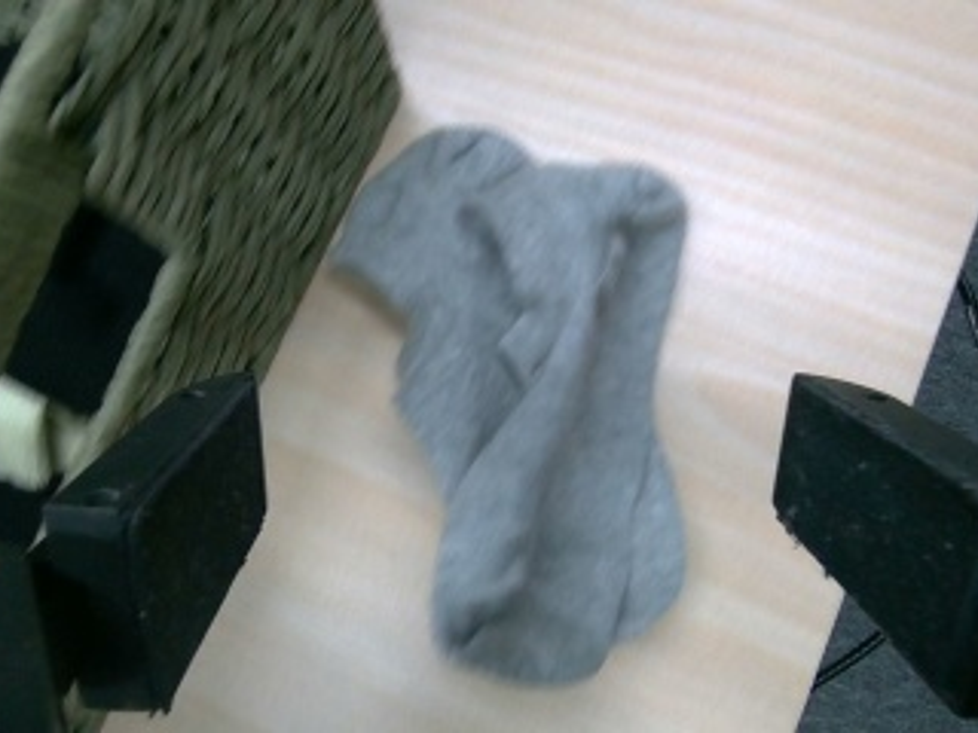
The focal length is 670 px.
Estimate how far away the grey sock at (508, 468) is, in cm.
19.7
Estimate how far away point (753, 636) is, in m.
0.186
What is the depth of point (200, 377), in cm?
16.9
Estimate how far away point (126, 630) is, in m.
0.064
